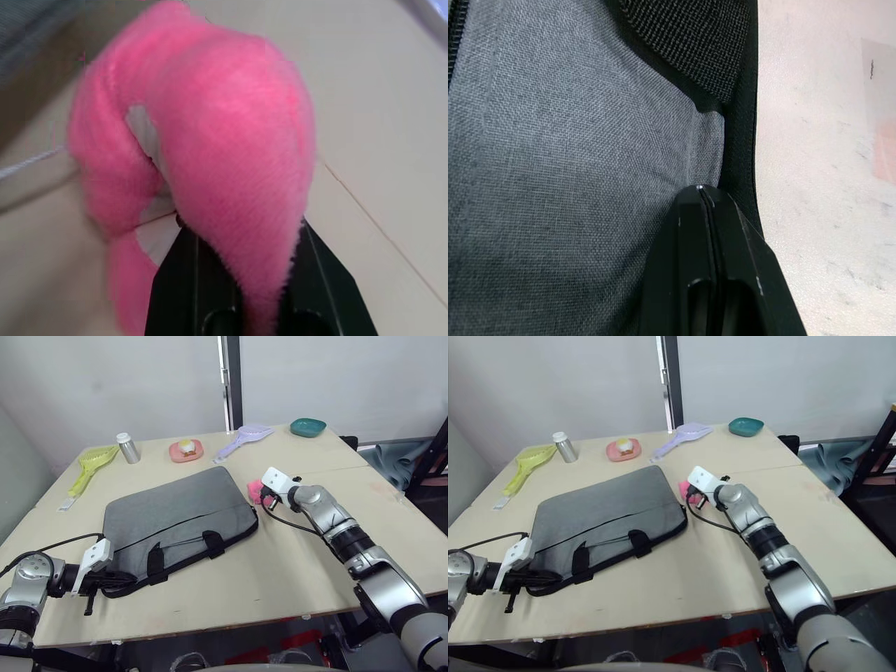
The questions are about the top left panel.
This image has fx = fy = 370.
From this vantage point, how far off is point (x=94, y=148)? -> 9.8 centimetres, roughly.
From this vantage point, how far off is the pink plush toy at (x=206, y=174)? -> 6.1 centimetres, roughly.
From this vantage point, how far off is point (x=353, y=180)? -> 18.6 centimetres, roughly.
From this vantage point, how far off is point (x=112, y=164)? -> 9.8 centimetres, roughly.
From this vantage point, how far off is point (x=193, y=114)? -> 6.3 centimetres, roughly.
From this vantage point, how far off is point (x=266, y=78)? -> 6.7 centimetres, roughly.
